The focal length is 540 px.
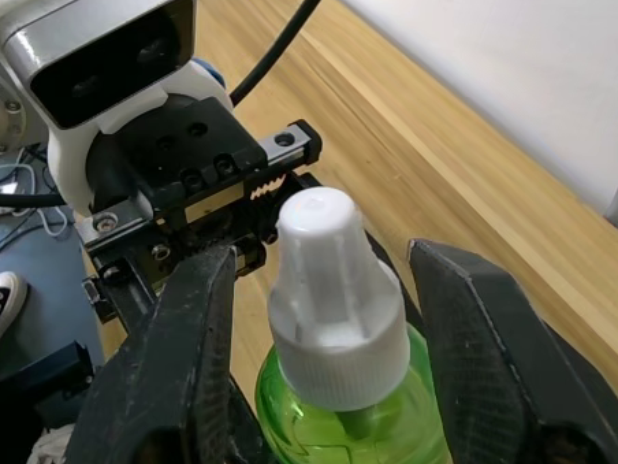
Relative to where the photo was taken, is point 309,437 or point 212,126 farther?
point 212,126

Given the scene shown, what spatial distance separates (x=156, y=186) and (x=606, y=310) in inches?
9.31

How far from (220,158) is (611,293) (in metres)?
0.227

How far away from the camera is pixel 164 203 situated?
0.137 metres

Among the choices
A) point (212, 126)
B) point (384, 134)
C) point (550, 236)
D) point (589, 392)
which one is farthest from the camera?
point (384, 134)

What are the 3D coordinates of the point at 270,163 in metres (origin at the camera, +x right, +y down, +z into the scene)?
(-0.011, -0.019, 0.151)

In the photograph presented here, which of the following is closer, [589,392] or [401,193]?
[589,392]

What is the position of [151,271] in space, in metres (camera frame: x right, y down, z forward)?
(-0.043, 0.011, 0.144)

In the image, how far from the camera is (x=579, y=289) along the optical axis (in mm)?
282

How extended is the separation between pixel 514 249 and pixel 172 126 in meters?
0.216

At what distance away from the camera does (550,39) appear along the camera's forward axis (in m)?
0.294

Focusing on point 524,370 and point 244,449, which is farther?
point 244,449

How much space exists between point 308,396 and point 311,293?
0.024 m

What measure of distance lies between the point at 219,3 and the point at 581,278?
43.5 centimetres

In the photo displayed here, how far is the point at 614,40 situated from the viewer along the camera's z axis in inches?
10.05

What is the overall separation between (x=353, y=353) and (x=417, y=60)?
38.7 cm

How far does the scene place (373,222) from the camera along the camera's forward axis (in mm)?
327

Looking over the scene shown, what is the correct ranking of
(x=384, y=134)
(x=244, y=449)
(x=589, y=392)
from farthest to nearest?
1. (x=384, y=134)
2. (x=244, y=449)
3. (x=589, y=392)

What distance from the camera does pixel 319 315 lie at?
95 millimetres

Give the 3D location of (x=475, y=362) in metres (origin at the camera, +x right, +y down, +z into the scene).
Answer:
(0.022, 0.017, 0.073)

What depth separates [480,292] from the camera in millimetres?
75

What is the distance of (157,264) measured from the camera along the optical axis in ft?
0.475

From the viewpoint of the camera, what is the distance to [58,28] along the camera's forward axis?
9.7cm
